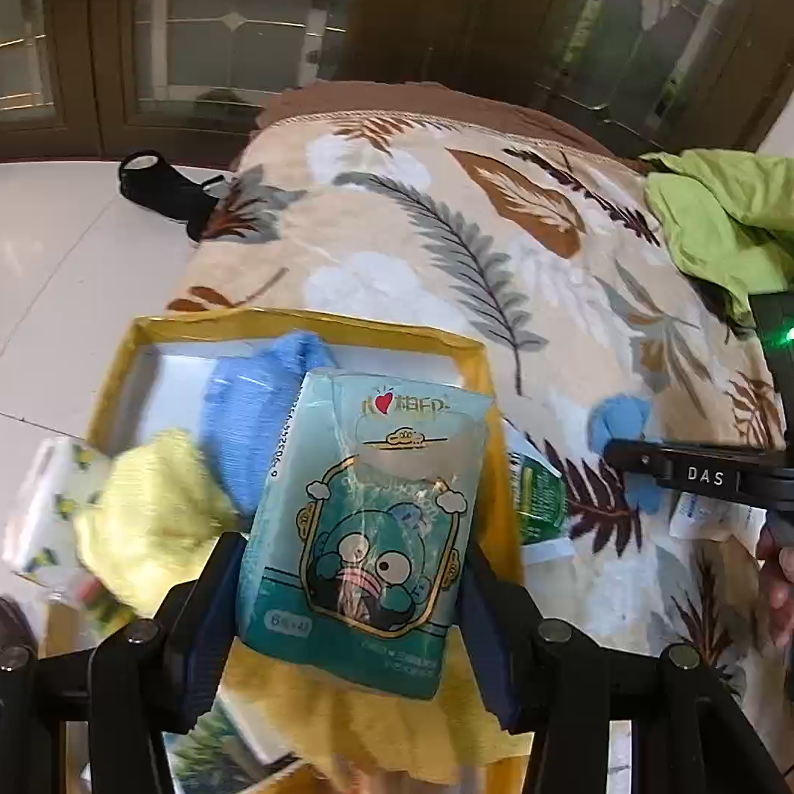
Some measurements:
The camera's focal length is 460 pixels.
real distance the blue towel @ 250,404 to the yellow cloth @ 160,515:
6.3 centimeters
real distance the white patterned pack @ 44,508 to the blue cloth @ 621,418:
31.2 centimeters
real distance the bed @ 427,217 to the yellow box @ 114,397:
27.3 centimeters
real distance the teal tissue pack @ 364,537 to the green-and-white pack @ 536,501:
15.8 centimeters
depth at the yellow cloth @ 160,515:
13.8 centimeters
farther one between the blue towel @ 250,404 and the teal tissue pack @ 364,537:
The blue towel
